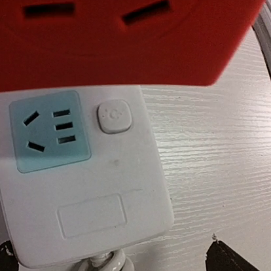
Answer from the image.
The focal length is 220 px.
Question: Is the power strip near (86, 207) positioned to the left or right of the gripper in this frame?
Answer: With respect to the fingers, the power strip near (86, 207) is located on the left.

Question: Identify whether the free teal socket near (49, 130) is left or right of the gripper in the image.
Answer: In this image, the free teal socket near (49, 130) sits on the gripper's left.

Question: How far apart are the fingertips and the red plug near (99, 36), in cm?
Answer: The gap between the jaw tips and the red plug near (99, 36) is about 9.2cm.

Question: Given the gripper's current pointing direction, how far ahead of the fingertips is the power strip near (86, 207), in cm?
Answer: The forward distance from the fingertips along the gripper's axis to the power strip near (86, 207) is 1.1cm.

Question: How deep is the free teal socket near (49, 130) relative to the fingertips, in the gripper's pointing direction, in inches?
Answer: Only counting the approach direction, the free teal socket near (49, 130) is forward of the fingertip plane by 1.1in.

